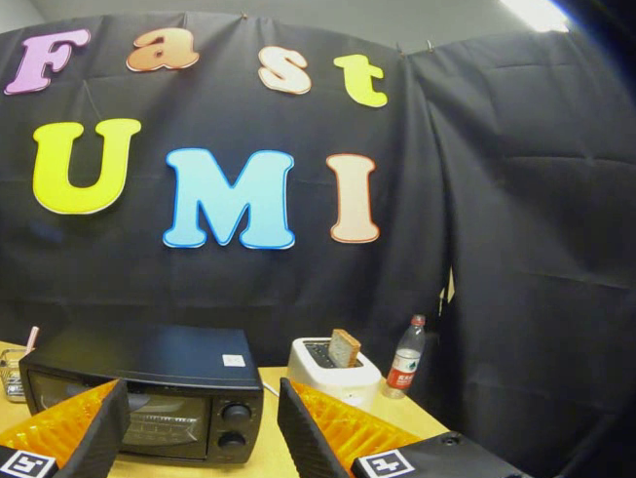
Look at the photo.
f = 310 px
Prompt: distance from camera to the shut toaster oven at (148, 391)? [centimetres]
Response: That's 27.2 cm.

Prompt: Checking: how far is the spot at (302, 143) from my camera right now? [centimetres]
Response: I'd estimate 91.0 cm.

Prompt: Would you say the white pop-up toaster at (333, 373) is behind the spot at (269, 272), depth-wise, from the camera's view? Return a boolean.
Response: False

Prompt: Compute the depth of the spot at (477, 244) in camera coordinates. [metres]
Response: Estimated at 0.875 m.

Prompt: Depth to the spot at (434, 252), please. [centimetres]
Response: I'd estimate 99.0 cm.

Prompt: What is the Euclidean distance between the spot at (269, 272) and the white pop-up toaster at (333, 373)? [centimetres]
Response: ~46.0 cm

